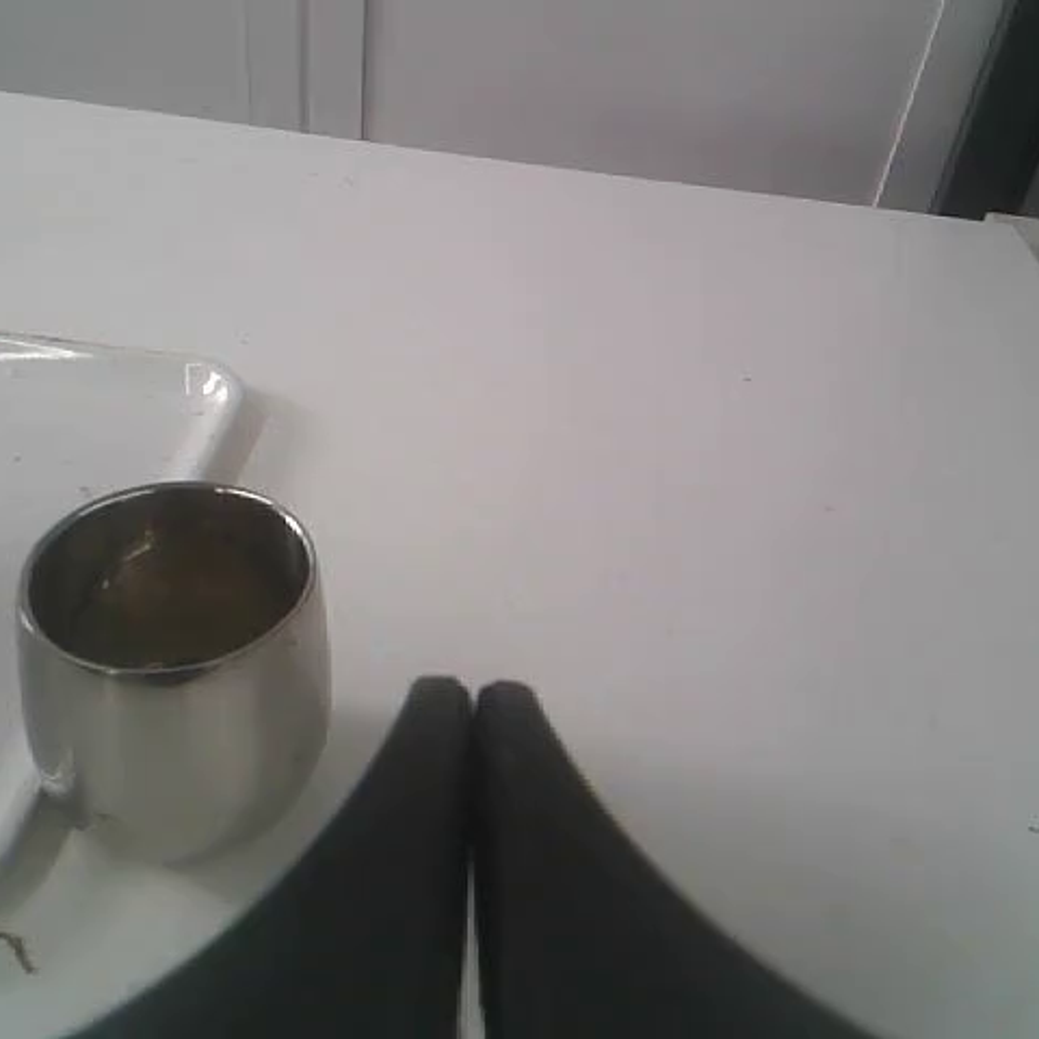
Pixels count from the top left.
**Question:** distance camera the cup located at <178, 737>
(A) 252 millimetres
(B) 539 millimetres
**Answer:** A

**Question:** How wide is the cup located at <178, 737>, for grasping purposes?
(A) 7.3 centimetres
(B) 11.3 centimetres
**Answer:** A

